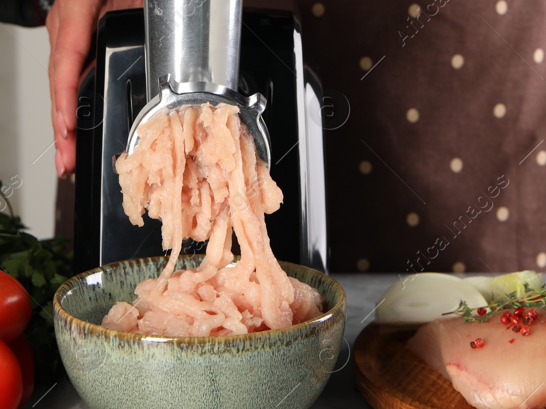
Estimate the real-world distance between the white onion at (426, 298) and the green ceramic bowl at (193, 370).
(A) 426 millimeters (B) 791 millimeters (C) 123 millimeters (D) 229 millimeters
D
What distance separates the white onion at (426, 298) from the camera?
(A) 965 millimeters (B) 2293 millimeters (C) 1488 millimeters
A
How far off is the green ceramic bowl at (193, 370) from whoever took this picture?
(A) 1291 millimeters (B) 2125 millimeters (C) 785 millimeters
C
